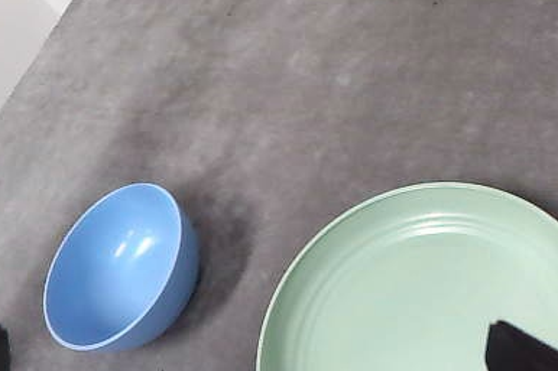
Question: How much should the end effector move right or left, up or down, and forward or back to get to the plate seen at [438, 354]?
Answer: 10.7 cm to the right, 14.8 cm down and 20.4 cm forward

Question: By how much, and which way, is the bowl seen at [122, 264] off to the side of the gripper?
Answer: 10.4 cm to the left

Question: Along the line the hand is pointing, how far ahead of the fingertips does the bowl seen at [122, 264] lie?
Answer: 37.6 cm

